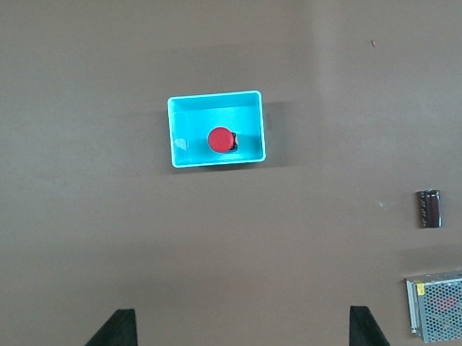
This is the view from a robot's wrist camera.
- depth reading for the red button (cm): 53.8
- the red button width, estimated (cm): 3.9
